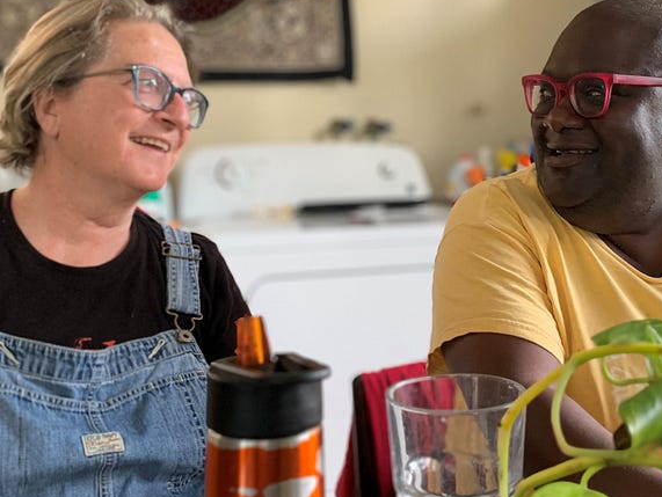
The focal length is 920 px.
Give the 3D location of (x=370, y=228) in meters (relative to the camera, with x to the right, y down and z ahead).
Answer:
(0.10, -0.05, 2.33)

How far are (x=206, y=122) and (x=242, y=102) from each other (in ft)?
0.42

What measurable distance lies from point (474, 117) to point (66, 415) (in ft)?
7.33

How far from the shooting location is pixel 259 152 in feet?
8.86

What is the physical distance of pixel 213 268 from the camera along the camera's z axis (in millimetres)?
1224

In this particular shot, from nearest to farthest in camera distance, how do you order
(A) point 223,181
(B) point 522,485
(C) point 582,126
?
(B) point 522,485 → (C) point 582,126 → (A) point 223,181

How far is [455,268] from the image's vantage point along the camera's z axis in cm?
100

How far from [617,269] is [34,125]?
0.76m

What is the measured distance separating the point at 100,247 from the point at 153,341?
0.14 meters

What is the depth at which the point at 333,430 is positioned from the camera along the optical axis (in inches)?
84.5

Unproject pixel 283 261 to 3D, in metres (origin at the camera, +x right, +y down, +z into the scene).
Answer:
(-0.11, 0.03, 2.24)

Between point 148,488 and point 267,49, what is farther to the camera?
point 267,49

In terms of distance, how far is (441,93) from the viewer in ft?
9.99

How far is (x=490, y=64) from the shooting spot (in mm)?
3078

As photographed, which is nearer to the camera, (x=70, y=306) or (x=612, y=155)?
(x=612, y=155)

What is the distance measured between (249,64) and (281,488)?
2441 millimetres

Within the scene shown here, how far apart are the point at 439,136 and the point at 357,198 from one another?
1.56 feet

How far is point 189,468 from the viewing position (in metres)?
1.11

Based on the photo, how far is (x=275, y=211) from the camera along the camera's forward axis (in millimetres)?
2649

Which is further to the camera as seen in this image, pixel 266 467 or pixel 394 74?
pixel 394 74

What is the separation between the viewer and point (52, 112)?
1189mm

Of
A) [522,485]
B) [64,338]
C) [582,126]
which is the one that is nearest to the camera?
[522,485]

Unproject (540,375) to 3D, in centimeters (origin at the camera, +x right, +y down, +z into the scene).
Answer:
(21, 13, 91)
